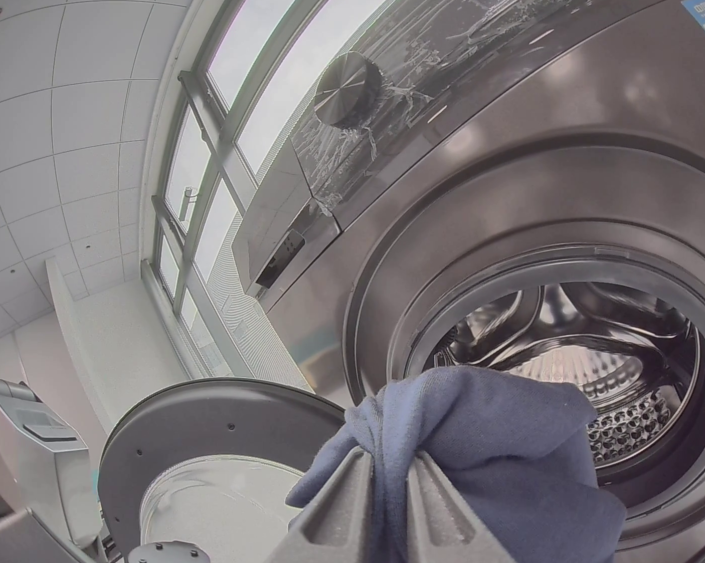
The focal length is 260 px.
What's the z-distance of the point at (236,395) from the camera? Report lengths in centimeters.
25.5
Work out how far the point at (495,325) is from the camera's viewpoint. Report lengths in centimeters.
45.3
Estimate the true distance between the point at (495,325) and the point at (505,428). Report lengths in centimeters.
45.0
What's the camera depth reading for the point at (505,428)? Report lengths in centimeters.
6.7
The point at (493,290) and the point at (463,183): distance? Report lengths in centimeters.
7.7
